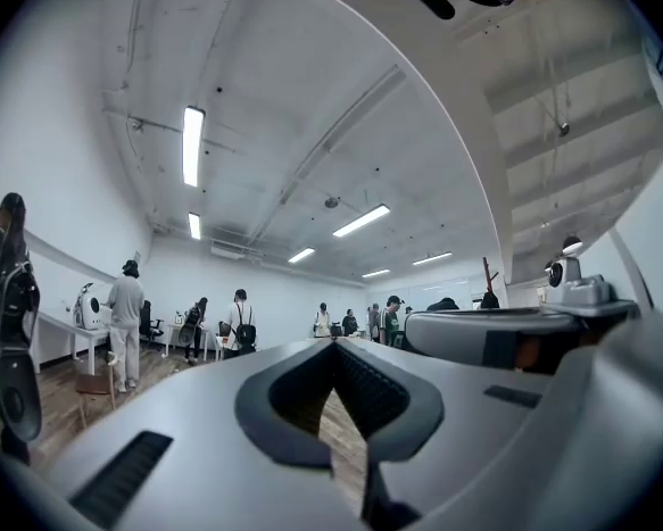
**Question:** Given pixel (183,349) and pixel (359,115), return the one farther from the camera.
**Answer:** pixel (183,349)

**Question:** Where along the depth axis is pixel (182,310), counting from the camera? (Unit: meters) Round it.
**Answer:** 3.3 m

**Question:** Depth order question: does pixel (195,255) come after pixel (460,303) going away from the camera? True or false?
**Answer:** false

